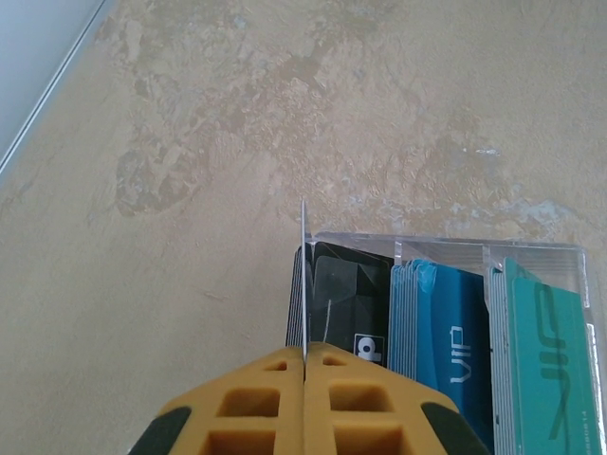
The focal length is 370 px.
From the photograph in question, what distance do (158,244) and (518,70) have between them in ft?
0.829

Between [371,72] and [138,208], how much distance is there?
0.190m

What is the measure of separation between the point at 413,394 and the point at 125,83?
13.36 inches

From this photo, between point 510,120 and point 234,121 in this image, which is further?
point 234,121

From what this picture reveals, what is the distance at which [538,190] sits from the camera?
0.635ft

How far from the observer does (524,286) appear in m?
0.138

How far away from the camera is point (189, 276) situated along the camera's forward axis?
0.240m

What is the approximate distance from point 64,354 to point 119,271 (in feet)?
0.219

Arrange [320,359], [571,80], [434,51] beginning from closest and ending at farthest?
[320,359] → [571,80] → [434,51]

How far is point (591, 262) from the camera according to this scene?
17.7 cm

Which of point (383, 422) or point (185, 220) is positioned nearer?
point (383, 422)

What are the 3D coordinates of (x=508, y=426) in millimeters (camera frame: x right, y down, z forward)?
(70, 68, 123)

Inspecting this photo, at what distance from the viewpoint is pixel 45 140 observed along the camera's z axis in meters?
0.325

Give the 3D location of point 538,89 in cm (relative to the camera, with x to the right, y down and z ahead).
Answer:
(13.7, -7.8, 21.0)

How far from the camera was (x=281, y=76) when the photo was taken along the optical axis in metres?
0.268

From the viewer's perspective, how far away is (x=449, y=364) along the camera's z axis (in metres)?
0.133

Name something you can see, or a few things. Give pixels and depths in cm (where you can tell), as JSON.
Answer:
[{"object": "black cards", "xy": [341, 294], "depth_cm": 13.9}, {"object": "clear tray", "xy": [445, 249]}]

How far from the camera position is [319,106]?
250mm
